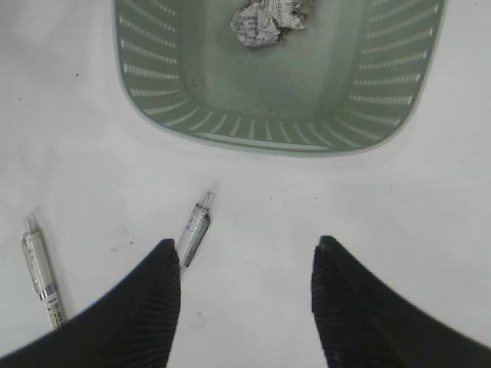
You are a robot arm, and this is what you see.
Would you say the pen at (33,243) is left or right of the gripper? left
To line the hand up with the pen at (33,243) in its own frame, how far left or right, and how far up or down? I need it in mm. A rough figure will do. 153 left; 93 down
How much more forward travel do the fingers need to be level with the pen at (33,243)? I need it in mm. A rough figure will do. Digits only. 137
